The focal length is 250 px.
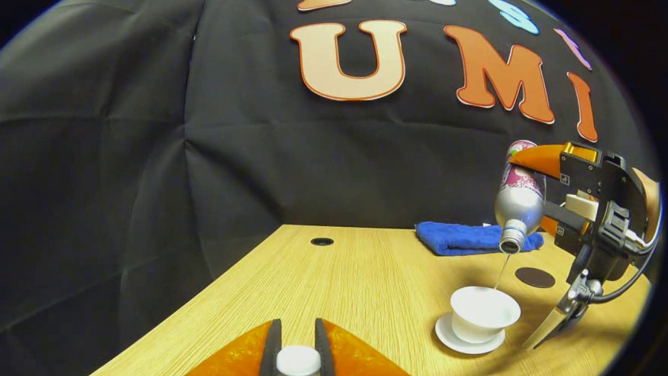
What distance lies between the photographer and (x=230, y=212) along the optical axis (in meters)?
0.66

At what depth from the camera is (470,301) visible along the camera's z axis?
0.21m

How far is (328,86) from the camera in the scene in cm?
61.2

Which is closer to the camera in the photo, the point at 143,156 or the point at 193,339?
the point at 193,339

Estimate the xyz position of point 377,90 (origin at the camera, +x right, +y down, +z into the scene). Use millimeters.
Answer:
(124, -298, 606)

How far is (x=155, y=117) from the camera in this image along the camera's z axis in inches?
17.71

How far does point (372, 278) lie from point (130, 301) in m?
0.51

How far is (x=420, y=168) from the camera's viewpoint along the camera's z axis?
2.111 feet

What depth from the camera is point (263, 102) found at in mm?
619

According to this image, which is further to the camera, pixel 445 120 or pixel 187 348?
pixel 445 120

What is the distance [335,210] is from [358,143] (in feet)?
0.72

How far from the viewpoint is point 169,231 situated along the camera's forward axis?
50.4 centimetres

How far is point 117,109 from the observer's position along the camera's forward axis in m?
0.33

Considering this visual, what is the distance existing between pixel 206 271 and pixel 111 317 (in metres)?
0.40

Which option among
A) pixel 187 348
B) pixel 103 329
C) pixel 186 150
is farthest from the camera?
pixel 186 150

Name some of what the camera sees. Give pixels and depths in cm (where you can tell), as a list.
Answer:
- open white teacup [485, 311]
- wooden tabletop [353, 287]: 35.7 cm
- round dark coaster [534, 277]
- white teacup lid [298, 362]: 8.3 cm
- folded blue cloth [466, 238]: 49.1 cm

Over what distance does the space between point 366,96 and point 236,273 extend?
569 mm

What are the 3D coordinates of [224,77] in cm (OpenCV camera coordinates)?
(-29.0, -37.3, 58.4)
